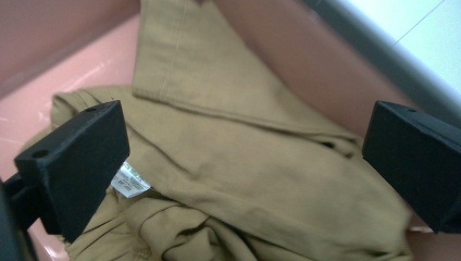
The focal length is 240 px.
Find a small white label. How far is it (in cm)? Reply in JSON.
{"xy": [129, 182], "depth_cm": 11.4}
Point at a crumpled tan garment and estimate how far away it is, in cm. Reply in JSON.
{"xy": [245, 163], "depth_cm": 11.8}
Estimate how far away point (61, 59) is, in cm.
17.0
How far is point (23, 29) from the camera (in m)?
0.156
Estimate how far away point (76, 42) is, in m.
0.174
